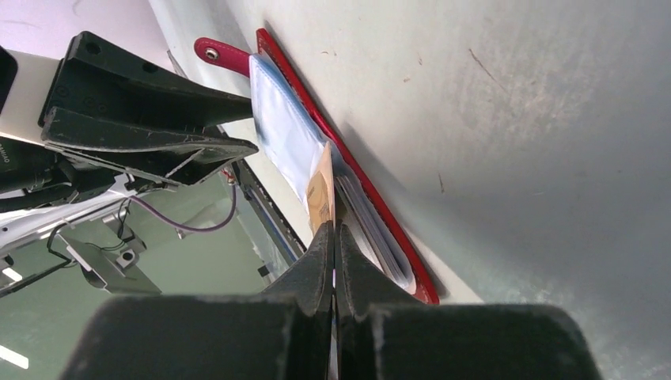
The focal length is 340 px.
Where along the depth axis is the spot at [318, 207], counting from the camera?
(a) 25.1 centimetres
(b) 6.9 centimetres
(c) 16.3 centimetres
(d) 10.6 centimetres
c
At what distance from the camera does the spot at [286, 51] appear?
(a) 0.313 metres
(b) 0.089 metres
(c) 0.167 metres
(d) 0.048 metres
c
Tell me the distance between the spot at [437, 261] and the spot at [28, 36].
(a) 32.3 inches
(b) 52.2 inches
a
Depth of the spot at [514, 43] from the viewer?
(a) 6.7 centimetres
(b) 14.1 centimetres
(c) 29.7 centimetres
a
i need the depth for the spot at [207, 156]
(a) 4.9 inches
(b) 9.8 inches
b
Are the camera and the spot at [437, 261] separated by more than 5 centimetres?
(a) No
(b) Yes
b
